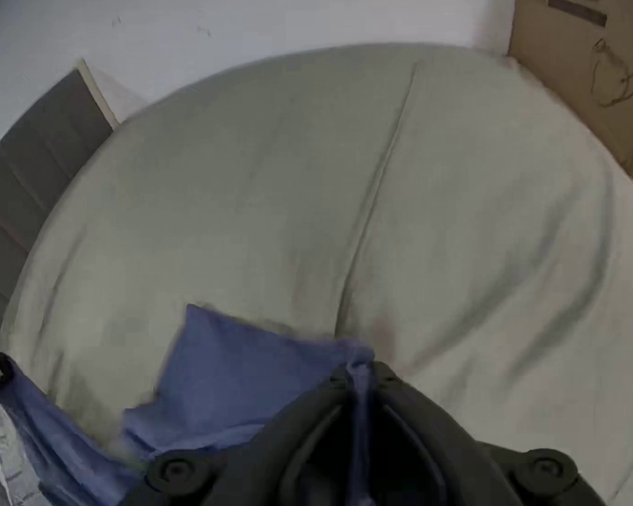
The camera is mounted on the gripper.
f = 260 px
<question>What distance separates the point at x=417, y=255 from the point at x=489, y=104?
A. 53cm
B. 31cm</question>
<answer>B. 31cm</answer>
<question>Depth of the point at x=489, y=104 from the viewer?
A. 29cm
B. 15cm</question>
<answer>A. 29cm</answer>
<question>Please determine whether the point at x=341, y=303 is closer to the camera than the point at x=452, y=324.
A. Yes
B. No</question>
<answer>B. No</answer>
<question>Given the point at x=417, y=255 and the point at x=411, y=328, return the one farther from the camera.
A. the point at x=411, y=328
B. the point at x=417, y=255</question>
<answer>B. the point at x=417, y=255</answer>
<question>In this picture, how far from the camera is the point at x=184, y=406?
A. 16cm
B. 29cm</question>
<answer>A. 16cm</answer>
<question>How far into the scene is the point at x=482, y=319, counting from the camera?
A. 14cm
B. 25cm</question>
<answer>A. 14cm</answer>
